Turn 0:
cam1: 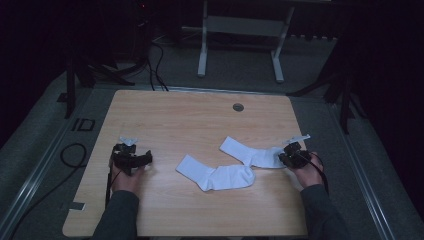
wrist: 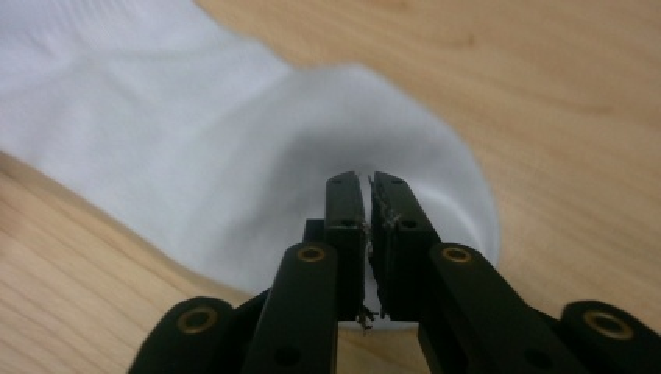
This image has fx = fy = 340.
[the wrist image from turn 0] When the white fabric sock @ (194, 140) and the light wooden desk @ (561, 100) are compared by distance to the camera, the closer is the white fabric sock.
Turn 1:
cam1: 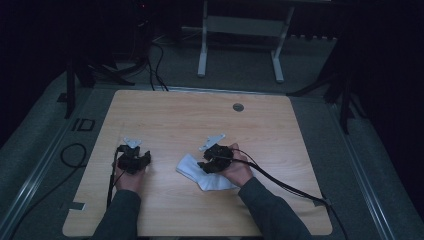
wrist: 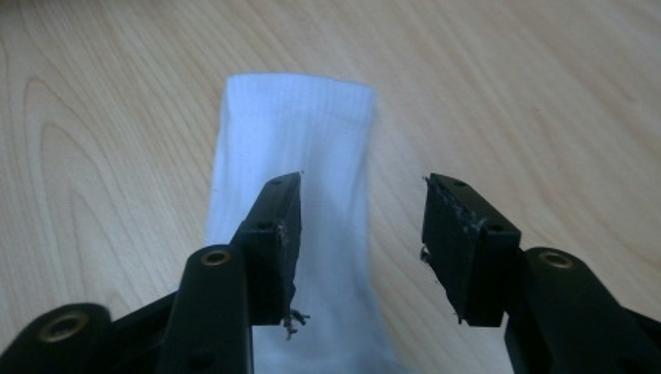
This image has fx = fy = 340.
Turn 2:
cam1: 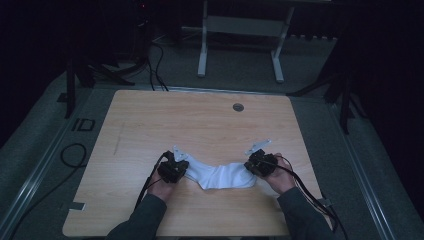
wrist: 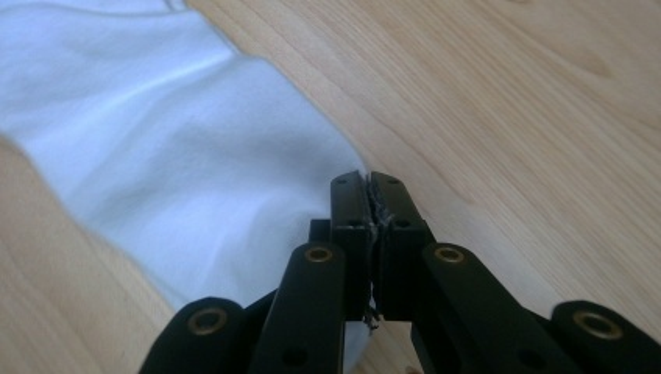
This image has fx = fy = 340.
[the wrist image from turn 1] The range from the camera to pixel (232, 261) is 6.8 cm.
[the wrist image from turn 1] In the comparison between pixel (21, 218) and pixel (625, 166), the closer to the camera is pixel (21, 218).
